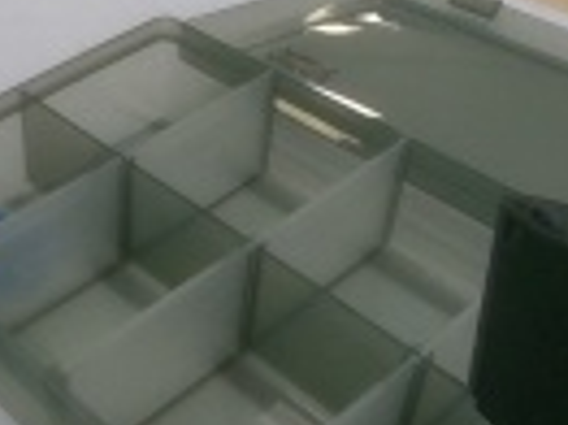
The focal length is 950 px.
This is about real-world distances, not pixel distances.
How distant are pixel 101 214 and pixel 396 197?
8.7 centimetres

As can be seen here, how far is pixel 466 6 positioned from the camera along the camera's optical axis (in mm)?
416

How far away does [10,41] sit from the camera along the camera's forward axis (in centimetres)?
38.6

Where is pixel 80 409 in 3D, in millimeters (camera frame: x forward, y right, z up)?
(200, -43, -42)

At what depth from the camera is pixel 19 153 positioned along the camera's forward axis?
29.8cm

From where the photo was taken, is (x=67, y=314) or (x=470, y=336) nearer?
(x=470, y=336)

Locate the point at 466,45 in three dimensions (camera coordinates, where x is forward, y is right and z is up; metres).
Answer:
(0.398, 0.068, 0.066)

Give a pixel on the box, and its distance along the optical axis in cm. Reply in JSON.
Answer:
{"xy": [240, 305], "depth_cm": 25.5}

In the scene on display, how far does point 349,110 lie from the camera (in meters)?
0.299

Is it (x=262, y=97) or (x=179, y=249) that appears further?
(x=262, y=97)

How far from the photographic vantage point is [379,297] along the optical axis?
0.293m

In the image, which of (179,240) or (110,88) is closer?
(179,240)

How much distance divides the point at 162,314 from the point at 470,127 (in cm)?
17.3

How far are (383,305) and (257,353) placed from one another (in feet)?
0.142

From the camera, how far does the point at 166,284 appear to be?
0.284 meters

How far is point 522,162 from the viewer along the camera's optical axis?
13.77 inches

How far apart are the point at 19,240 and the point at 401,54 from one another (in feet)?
0.638

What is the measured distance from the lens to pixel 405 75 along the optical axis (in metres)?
0.378
